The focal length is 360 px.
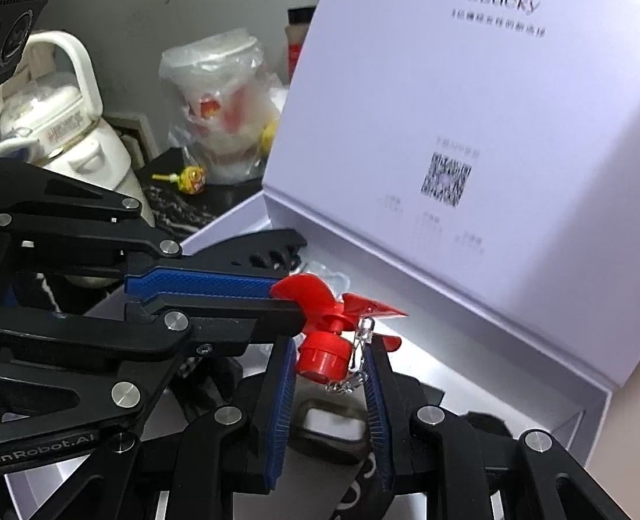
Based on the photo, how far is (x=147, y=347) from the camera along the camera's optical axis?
8.1 cm

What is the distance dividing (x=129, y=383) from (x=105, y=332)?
15mm

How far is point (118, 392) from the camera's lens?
2.70 inches

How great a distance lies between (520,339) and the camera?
0.130 m

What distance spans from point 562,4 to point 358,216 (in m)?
0.142

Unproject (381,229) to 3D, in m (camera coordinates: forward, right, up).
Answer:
(0.168, 0.029, 0.014)

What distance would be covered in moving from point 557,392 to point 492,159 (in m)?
0.107

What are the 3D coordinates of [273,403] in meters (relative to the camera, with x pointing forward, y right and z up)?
(0.084, -0.012, -0.036)

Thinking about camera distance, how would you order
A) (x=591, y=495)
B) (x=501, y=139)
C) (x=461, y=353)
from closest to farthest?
(x=591, y=495) < (x=501, y=139) < (x=461, y=353)

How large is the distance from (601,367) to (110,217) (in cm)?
19.9

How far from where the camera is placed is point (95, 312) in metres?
0.166

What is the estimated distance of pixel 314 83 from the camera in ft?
0.600

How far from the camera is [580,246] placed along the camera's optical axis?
0.360ft

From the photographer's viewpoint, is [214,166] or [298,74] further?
[214,166]

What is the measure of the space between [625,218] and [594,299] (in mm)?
33

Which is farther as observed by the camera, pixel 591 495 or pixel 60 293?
pixel 60 293

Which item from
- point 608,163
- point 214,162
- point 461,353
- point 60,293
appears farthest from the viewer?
point 214,162

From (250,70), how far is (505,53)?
0.211 m

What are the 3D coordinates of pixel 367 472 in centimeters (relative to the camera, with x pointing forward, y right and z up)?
(12.7, 1.9, -8.7)

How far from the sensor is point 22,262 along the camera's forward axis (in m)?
0.092

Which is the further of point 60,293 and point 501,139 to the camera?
point 60,293

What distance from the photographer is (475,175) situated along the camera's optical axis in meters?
0.135

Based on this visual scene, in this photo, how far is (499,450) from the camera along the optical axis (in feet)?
0.215
